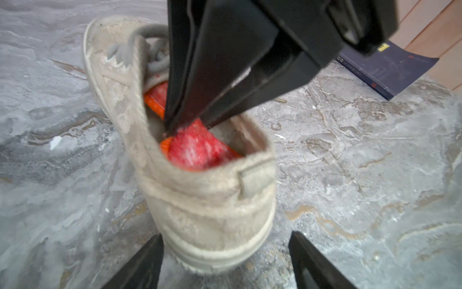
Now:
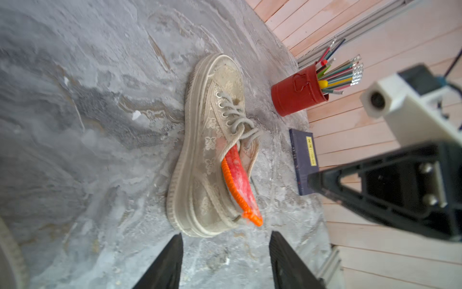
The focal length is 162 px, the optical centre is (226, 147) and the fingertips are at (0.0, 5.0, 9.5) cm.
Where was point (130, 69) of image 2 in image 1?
[37, 102]
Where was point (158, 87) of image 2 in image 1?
[79, 99]
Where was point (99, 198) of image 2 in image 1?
[17, 270]
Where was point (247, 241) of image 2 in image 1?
[323, 215]
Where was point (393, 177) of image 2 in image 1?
out of view
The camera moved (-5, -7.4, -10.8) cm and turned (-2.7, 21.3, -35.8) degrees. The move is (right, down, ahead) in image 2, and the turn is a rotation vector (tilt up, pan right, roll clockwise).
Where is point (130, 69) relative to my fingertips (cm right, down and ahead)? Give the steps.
In image 1: (37, 102)
Lens distortion: small
Without the rotation = (37, 102) rotated by (2.7, -21.3, 35.8) degrees = (-86, -164)
Disparity in y = -164 − 69 = -233 px
Pixels from centre = -164 − 147 = -311 px
Depth = (focal length × move down − pixels from centre × move ahead) ÷ disparity = (162 × (-7.4) − (-311) × (-10.8)) ÷ (-233) = (-1198.8 − 3358.8) ÷ (-233) = -4557.6 ÷ (-233) = 19.6 cm
Right of the camera ≈ -11.6 cm
Down from the camera ≈ -8.9 cm
Offset = (right, down, depth) − fingertips = (-11.6, -8.9, 19.6) − (0.0, 5.0, 9.5) = (-11.6, -13.9, 10.1) cm
If I closed now, would that point be between the fingertips? no
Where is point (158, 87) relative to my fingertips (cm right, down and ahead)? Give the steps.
In image 1: (79, 99)
Lens distortion: small
Without the rotation = (79, 99) rotated by (2.7, -21.3, 35.8) degrees = (13, -85)
Disparity in y = -85 − 87 = -172 px
Pixels from centre = -85 − 147 = -232 px
Depth = (focal length × move down − pixels from centre × move ahead) ÷ disparity = (162 × (-7.4) − (-232) × (-10.8)) ÷ (-172) = (-1198.8 − 2505.6) ÷ (-172) = -3704.4 ÷ (-172) = 21.5 cm
Right of the camera ≈ -9.1 cm
Down from the camera ≈ -7.6 cm
Offset = (right, down, depth) − fingertips = (-9.1, -7.6, 21.5) − (0.0, 5.0, 9.5) = (-9.1, -12.6, 12.0) cm
If I closed now, would that point be between the fingertips? no
